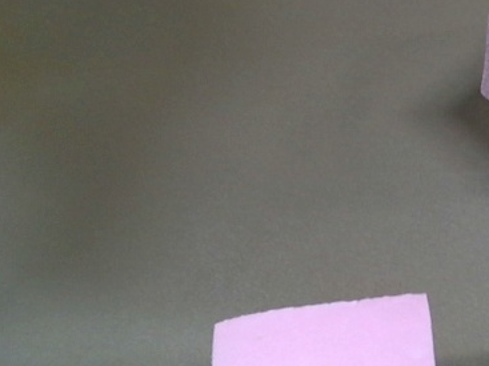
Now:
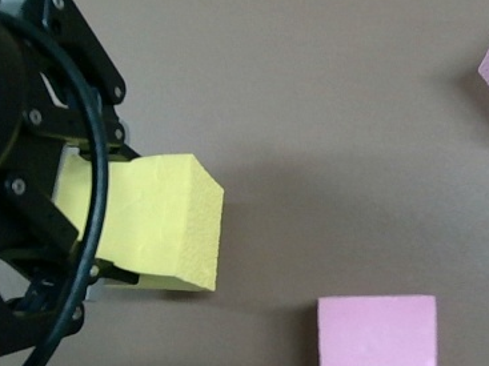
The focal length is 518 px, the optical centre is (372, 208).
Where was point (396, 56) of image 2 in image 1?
[361, 90]
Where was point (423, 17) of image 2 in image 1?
[394, 34]
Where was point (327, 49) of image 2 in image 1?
[265, 95]
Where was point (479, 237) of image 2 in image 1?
out of view
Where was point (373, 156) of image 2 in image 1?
[338, 235]
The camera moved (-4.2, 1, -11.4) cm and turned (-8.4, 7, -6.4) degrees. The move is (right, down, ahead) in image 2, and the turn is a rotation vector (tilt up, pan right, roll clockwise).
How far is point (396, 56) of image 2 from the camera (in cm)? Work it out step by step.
In image 1: (361, 90)
Lens distortion: small
With the camera's turn undone = (361, 90) rotated by (8.4, -7, 6.4) degrees = (314, 1)
Parallax in x = 314 - 396 = -82 px
Pixels from centre = 314 - 372 = -58 px
Depth = (focal length * move right - pixels from centre * move ahead) / parallax = (518 * (-4.2) - (-58) * (-11.4)) / (-82) = (-2175.6 - 661.2) / (-82) = -2836.8 / (-82) = 34.6 cm
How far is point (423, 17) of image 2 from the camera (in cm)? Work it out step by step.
In image 1: (394, 34)
Lens distortion: small
With the camera's turn undone = (394, 34) rotated by (8.4, -7, 6.4) degrees = (355, -55)
Parallax in y = -55 - 17 = -72 px
Pixels from centre = -55 - 208 = -263 px
Depth = (focal length * move down - pixels from centre * move ahead) / parallax = (518 * 1 - (-263) * (-11.4)) / (-72) = (518 - 2998.2) / (-72) = -2480.2 / (-72) = 34.4 cm
